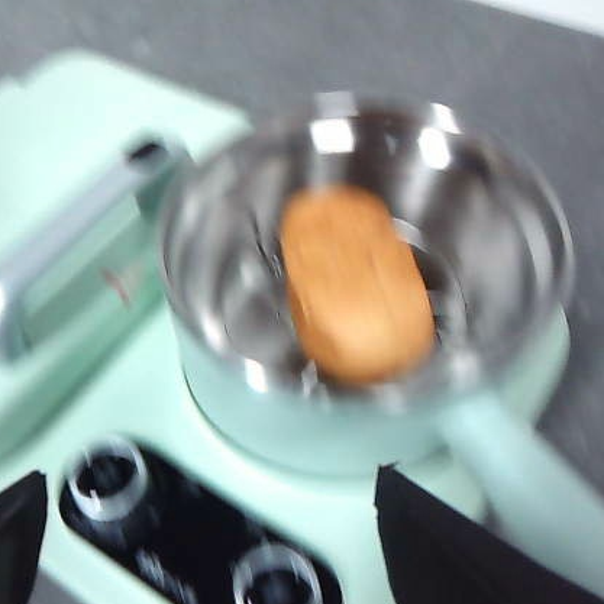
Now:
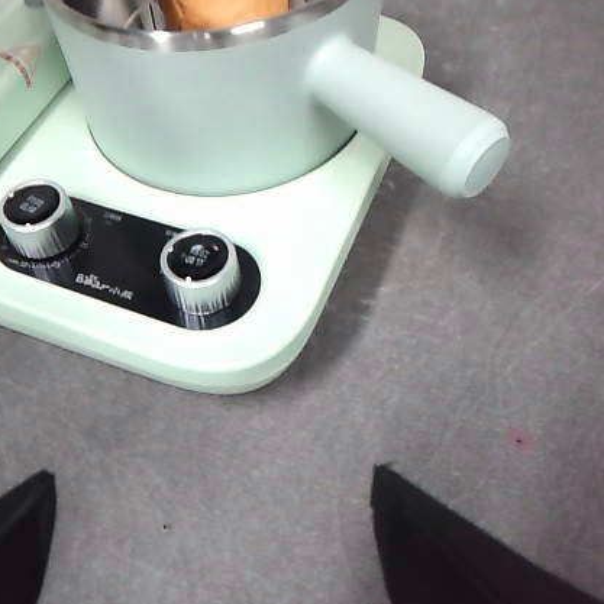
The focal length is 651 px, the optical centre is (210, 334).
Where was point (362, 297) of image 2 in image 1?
hidden
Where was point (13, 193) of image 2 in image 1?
[89, 456]
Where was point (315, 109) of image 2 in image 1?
[439, 447]
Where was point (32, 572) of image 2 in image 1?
on the gripper
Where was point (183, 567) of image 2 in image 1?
out of view
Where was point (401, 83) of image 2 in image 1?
[554, 492]
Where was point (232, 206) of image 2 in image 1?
[323, 505]
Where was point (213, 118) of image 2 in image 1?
[322, 446]
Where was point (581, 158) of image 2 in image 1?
out of view
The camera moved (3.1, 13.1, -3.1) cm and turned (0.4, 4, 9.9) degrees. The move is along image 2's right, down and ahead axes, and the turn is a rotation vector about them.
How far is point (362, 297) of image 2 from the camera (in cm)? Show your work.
Match in image 1: hidden, so can't triangulate
Depth by eye ≈ 34.6 cm
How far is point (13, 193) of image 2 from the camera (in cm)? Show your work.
Match in image 1: (89, 456)
Lens distortion: small
With the camera's turn undone = (89, 456) rotated by (-0.4, -4, -9.9) degrees = (65, 486)
Parallax in y = 486 - 193 = 293 px
Pixels from centre = 486 - 334 = 152 px
Depth = (focal length × move down - pixels from centre × move ahead) / parallax = (651 × 13.1 - 152 × (-3.1)) / 293 = (8528.1 - (-471.2)) / 293 = 8999.3 / 293 = 30.7 cm
